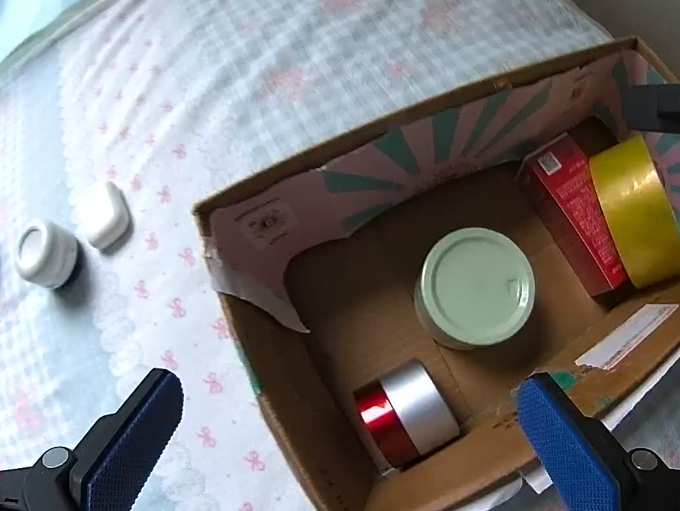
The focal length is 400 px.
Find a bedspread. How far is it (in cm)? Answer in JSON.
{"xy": [287, 26], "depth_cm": 34.0}
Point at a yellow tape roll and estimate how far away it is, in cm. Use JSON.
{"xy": [637, 211], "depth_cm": 18.8}
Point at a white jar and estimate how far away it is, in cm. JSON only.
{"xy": [45, 253], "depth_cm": 24.9}
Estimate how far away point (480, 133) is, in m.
0.228
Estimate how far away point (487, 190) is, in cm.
27.4
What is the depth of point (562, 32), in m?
0.316
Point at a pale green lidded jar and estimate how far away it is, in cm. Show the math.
Location: (475, 286)
Endpoints: (464, 227), (483, 347)
Span in pixels = √((483 - 464)² + (347 - 227)²) = 121 px
Physical span ≈ 7.0 cm
Depth = focal length · physical span / span in pixels = 400 · 7.0 / 121 = 23.1 cm
